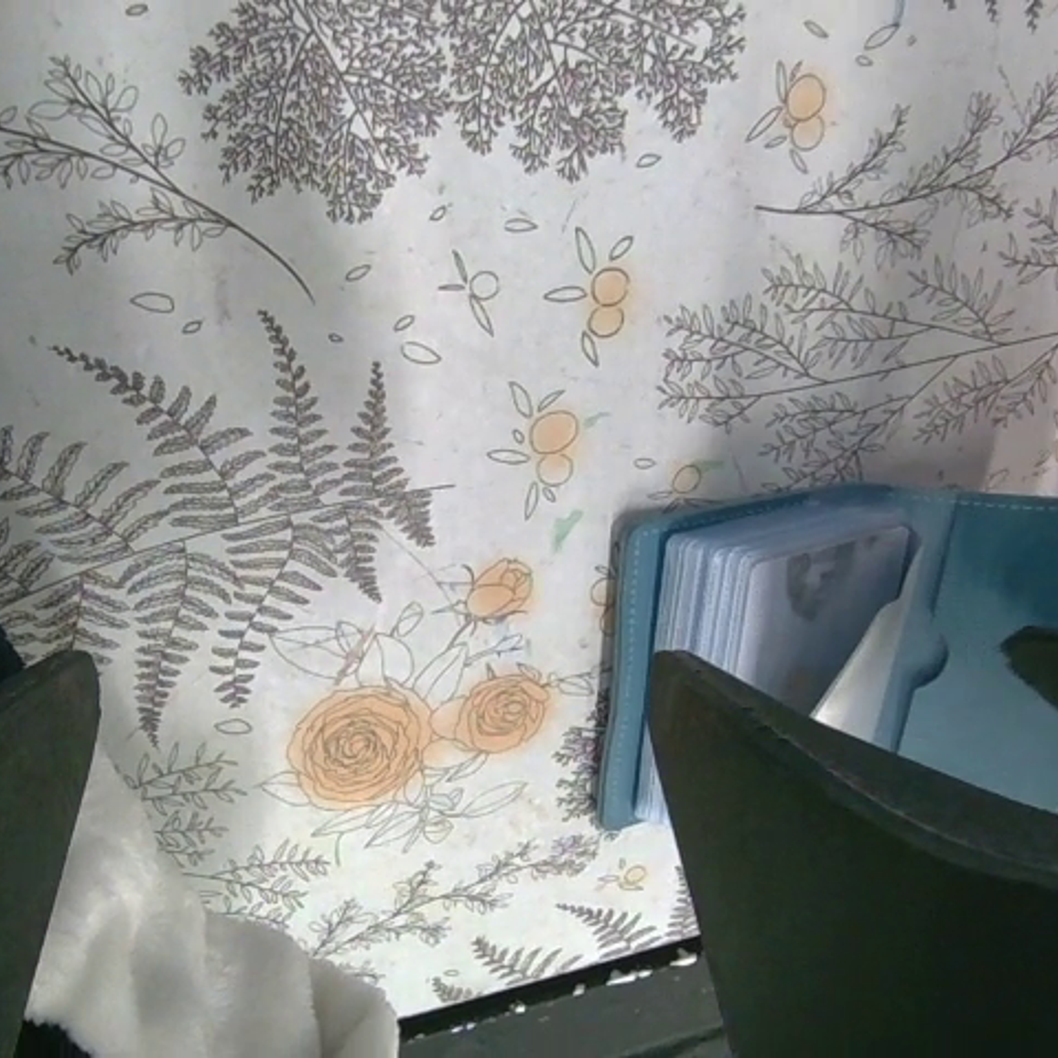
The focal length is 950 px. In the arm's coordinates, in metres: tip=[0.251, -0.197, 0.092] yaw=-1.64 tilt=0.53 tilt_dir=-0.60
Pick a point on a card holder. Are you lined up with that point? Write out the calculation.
Card holder: at (1026, 560)
Where the gripper would land: (279, 483)
Offset right in the image ≈ 0.199 m
Offset up in the image ≈ -0.030 m
Image right, in the arm's axes = (cos(yaw), sin(yaw)) = (cos(-1.64), sin(-1.64)) = (-0.069, -0.998)
Image up, in the arm's axes = (-sin(yaw), cos(yaw)) = (0.998, -0.069)
Move = offset right × image right + offset up × image up = 0.199 × (-0.069, -0.998) + (-0.030) × (0.998, -0.069) = (-0.044, -0.197) m
Goal = tip + move = (0.251, -0.197) + (-0.044, -0.197) = (0.207, -0.394) m
Length of the move = √((-0.044)² + (-0.197)²) = 0.202 m
Lined up (within 0.02 m)? 0.202 ≥ 0.02, so no
